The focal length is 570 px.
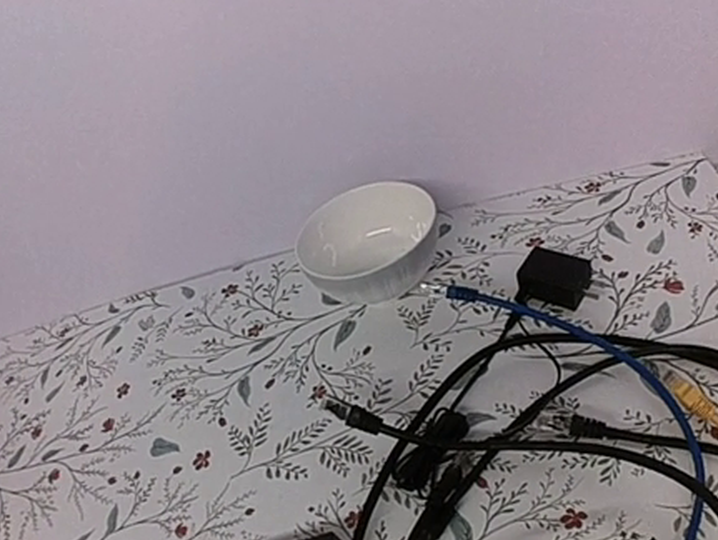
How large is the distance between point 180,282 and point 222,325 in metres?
0.108

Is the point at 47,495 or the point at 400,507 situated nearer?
the point at 400,507

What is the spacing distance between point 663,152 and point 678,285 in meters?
0.178

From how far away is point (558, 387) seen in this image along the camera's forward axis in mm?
356

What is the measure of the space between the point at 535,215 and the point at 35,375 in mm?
569

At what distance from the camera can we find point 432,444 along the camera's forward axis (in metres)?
0.346

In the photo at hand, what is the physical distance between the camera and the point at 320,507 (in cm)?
35.6

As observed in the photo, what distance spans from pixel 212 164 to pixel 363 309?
0.196m

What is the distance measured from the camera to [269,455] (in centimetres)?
40.0

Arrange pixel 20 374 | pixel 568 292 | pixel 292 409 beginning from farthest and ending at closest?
pixel 20 374 > pixel 292 409 > pixel 568 292

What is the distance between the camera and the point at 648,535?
0.878 ft

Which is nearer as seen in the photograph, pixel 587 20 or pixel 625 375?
pixel 625 375

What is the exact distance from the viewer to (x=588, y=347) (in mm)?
376

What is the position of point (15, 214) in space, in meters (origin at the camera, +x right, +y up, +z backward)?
(-0.376, 0.064, -0.544)

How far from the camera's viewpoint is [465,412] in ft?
1.230

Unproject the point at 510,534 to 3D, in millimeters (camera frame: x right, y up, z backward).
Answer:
(87, -155, -300)

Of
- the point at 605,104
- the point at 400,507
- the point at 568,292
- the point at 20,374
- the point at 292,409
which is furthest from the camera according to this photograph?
the point at 20,374

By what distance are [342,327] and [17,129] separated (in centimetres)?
37.3

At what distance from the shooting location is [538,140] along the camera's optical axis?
1.625ft

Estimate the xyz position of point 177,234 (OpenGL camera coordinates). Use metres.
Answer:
(-0.187, 0.038, -0.566)

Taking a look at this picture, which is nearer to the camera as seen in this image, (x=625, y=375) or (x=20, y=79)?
(x=625, y=375)

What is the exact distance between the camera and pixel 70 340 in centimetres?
60.1
